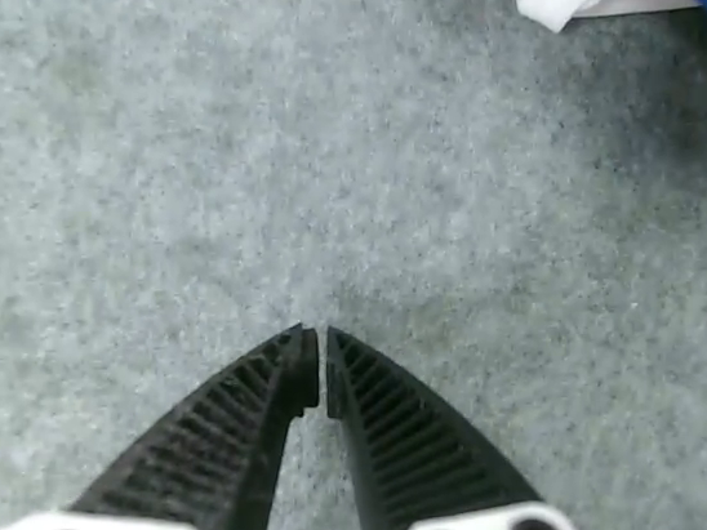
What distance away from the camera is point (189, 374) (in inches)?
5.39

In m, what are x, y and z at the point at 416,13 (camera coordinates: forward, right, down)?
(0.146, 0.016, -0.063)

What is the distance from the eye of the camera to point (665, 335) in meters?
0.144

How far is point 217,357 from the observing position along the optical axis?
0.451ft

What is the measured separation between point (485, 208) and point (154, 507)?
98 mm

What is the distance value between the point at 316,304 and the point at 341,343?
0.062 ft

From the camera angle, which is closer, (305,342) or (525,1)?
(305,342)

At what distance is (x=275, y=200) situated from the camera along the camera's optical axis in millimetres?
141

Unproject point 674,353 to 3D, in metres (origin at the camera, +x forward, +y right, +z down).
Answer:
(0.144, 0.078, 0.022)

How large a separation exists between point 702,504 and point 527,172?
91mm

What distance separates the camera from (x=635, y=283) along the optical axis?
5.68 inches

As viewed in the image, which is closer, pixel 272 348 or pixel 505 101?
pixel 272 348

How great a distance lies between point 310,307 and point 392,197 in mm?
33

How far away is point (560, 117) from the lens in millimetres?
146

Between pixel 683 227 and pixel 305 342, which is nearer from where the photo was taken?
pixel 305 342

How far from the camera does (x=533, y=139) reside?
14.5 centimetres

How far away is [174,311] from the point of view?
13.8 cm

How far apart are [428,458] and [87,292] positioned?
0.089 meters

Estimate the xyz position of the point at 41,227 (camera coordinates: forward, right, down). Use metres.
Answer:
(0.137, -0.073, -0.009)

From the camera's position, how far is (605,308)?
0.143 meters

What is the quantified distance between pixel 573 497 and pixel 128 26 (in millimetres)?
155
